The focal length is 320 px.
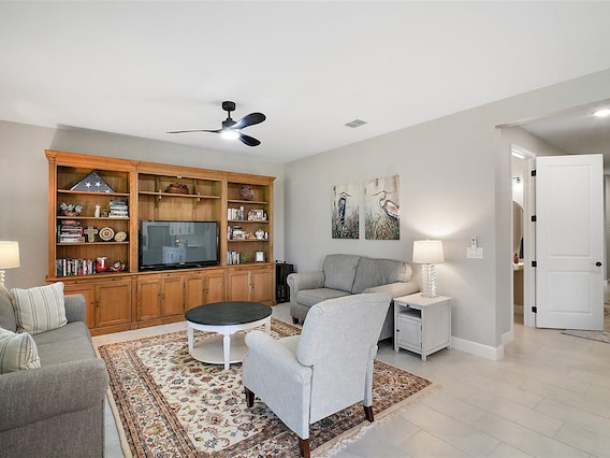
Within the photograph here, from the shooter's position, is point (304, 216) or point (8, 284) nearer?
point (8, 284)

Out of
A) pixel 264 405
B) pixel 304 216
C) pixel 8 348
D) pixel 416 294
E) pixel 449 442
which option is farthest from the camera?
pixel 304 216

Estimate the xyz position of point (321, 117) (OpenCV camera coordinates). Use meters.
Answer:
(0.20, -1.37, 3.92)

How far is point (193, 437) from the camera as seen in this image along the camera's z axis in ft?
6.96

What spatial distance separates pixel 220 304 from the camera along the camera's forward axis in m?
3.75

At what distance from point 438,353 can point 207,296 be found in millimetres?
3390

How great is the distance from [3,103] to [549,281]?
7.14 m

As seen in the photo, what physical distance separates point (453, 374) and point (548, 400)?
2.36ft

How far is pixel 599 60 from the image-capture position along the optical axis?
2623mm

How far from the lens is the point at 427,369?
3.17 m

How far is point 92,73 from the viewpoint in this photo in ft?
9.05

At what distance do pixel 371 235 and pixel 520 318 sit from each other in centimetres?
268

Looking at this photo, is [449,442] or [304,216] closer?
[449,442]

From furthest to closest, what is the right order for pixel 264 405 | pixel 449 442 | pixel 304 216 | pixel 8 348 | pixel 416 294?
pixel 304 216, pixel 416 294, pixel 264 405, pixel 449 442, pixel 8 348

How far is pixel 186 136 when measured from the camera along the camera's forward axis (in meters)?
4.76

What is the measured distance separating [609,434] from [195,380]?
3144 mm

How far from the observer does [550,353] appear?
11.8 ft

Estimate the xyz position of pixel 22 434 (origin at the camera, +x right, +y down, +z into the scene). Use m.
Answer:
(-1.30, 0.94, 1.44)

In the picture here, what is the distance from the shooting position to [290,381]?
1942 millimetres

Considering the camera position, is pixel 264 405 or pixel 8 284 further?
pixel 8 284

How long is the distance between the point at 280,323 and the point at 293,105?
2.99 m

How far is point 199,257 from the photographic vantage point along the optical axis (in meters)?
5.12

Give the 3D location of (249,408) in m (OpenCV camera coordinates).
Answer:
(-0.43, 1.39, 2.45)
